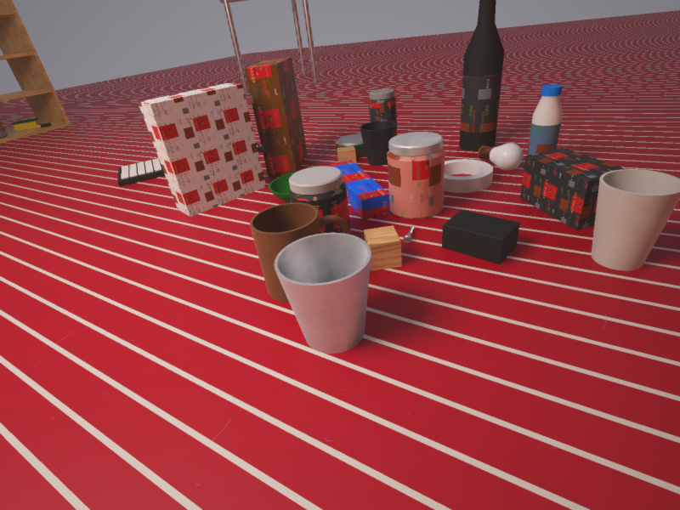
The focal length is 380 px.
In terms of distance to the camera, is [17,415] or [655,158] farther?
[655,158]

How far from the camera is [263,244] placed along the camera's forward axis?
0.41 metres

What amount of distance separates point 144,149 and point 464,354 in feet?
3.95

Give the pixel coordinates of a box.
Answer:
(363, 191)

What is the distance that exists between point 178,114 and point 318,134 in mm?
534

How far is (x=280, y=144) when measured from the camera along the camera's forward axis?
2.596ft

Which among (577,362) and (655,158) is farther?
(655,158)

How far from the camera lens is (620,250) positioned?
1.360ft

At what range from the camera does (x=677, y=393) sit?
0.29 m

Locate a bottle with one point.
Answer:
[546, 121]

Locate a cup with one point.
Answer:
[631, 216]

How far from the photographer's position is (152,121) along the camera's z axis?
24.47 inches

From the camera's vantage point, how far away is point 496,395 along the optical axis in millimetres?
311

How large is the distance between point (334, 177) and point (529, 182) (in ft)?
1.01

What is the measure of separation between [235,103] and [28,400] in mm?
536

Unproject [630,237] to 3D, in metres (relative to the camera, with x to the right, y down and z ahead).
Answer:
(0.307, -0.018, 0.401)

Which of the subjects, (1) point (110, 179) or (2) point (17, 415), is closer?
(2) point (17, 415)

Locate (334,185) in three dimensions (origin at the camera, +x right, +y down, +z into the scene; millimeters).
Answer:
(-7, -89, 488)

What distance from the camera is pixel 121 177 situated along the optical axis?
2.981 feet

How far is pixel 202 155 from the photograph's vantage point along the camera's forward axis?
67.7 centimetres
